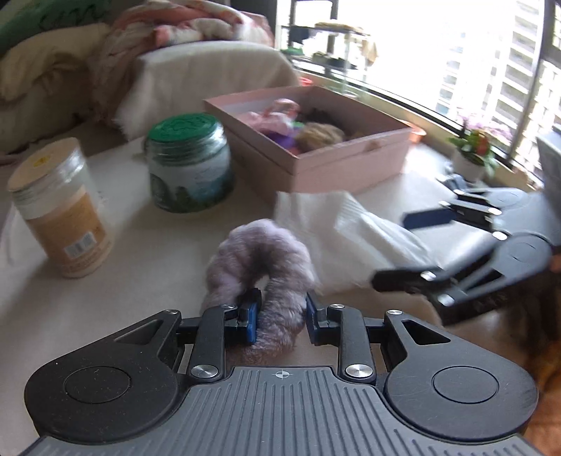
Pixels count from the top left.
How far does the camera sit from the potted plant at <471, 151>?
Estimated at 1.274 metres.
Say whether the surface at <113, 89> is located less than 0.3 metres from the camera that shot this.
no
From where this photo was taken, how far away is the surface at <131, 292>?
The camera is 0.174 metres from the surface at <131, 292>.
